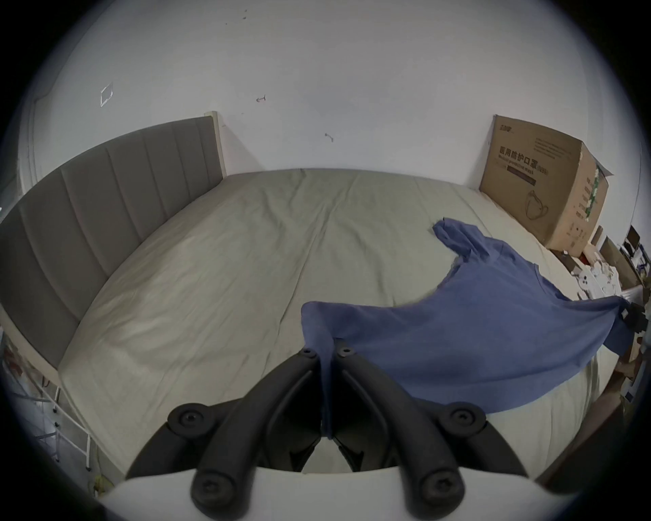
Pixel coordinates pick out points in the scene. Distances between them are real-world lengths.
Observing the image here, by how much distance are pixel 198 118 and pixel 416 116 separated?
1.04 m

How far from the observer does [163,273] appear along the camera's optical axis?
32.9cm

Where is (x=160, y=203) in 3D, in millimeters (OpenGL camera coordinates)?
(-579, 203, -492)

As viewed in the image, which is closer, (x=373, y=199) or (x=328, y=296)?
(x=328, y=296)

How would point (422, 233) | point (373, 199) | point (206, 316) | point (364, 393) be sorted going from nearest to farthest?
point (364, 393) → point (206, 316) → point (422, 233) → point (373, 199)

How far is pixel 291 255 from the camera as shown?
37.2 centimetres

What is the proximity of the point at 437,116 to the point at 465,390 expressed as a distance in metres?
1.11

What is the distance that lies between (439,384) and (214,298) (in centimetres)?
35.2

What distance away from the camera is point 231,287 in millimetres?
307

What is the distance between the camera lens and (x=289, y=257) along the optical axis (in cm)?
36.6

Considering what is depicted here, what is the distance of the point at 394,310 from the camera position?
0.835 feet

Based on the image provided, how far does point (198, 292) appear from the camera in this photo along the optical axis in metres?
0.29

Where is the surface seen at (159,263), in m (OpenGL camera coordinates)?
(-0.403, -0.006, -0.355)

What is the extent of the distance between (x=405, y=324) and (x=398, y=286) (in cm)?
8.3

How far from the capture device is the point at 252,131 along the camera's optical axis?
800 mm

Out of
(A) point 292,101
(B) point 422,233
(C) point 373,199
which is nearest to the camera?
(B) point 422,233

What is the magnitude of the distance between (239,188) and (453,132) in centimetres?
109.7

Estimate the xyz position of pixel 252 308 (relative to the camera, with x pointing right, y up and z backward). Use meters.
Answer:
(-0.111, -0.072, -0.276)

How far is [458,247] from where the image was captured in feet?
1.26

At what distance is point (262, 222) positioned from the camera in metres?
0.48

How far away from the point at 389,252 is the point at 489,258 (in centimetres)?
25.7

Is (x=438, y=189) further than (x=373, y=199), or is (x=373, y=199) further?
(x=438, y=189)

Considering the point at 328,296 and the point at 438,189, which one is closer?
the point at 328,296
